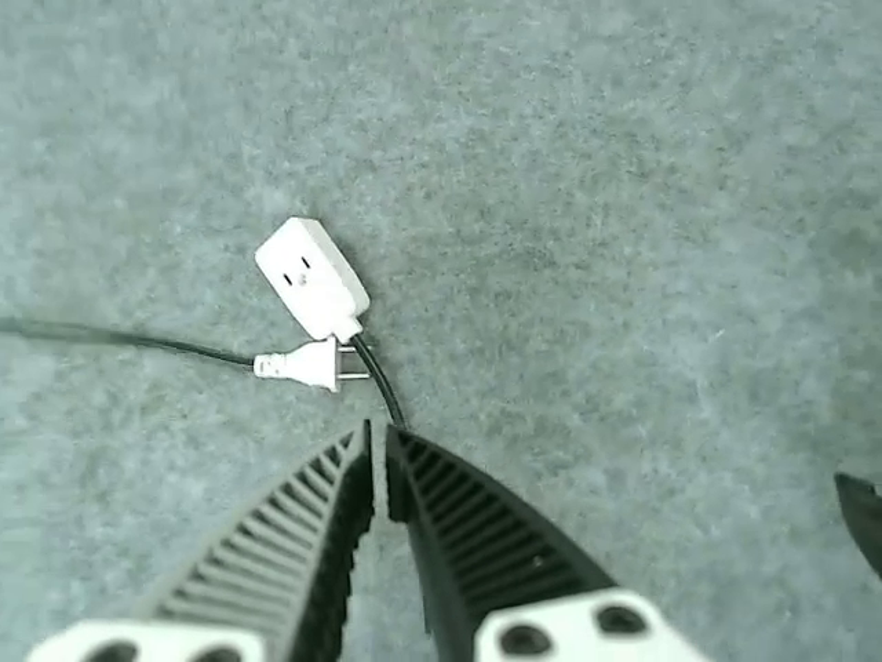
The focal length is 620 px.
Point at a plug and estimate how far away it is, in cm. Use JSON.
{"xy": [301, 261], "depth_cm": 25.1}
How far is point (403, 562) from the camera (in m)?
0.253
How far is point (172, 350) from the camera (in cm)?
25.3
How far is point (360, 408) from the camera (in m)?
0.257
